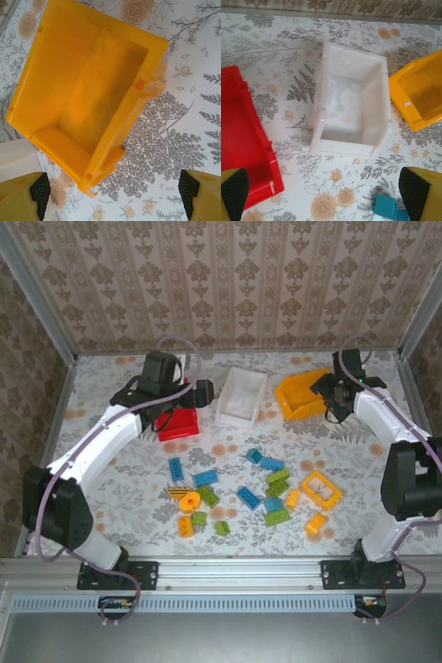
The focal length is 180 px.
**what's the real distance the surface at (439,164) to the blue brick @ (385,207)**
About 17.5cm.

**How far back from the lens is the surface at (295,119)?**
About 31.7cm.

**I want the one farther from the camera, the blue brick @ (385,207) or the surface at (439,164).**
The surface at (439,164).

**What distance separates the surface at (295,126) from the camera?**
About 31.3cm.

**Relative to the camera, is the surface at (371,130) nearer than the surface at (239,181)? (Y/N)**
N.

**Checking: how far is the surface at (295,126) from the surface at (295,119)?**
About 1.3cm.

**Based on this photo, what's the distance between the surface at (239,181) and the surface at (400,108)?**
About 34.4cm.

